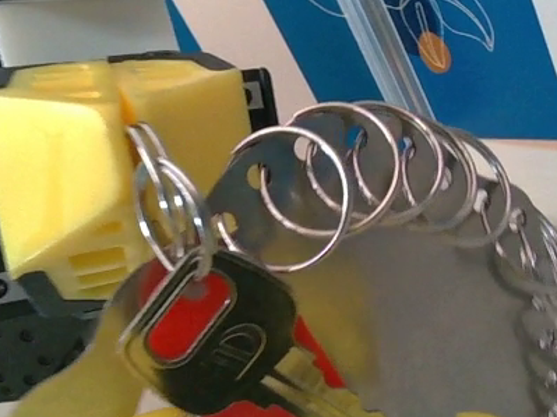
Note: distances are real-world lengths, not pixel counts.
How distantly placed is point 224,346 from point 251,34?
716mm

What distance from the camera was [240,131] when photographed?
105 mm

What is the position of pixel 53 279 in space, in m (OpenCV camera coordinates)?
(-0.043, 0.014, 0.107)

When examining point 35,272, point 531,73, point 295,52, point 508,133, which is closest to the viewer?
point 35,272

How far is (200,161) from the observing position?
0.305ft

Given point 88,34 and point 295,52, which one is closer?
point 88,34

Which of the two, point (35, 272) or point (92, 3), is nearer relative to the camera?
point (35, 272)

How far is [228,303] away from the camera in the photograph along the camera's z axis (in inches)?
3.19

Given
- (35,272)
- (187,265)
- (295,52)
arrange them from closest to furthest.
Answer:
(187,265) → (35,272) → (295,52)

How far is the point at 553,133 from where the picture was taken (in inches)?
24.91

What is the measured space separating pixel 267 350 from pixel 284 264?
15 mm

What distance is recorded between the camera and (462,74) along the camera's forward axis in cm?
71.4

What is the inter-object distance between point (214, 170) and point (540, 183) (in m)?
0.70

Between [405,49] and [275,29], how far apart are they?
190mm

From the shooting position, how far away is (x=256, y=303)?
0.08m

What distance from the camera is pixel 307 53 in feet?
2.57

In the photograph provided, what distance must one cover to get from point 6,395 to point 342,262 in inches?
8.59

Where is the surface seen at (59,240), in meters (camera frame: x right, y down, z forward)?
(-0.036, 0.005, 0.094)

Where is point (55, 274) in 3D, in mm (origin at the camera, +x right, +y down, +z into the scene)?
(-42, 12, 105)

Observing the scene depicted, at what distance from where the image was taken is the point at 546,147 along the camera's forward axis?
655 millimetres

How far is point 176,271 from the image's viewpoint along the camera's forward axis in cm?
8.1

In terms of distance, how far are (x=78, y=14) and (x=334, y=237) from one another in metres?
0.12

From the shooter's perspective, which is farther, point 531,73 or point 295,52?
point 295,52
